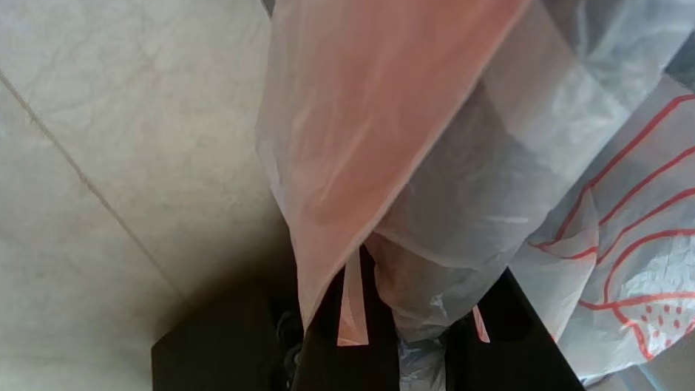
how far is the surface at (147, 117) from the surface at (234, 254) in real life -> The distance is about 8.3 inches.
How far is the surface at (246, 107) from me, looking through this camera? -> 16.4 inches.
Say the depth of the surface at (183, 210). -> Close to 19.0 inches.
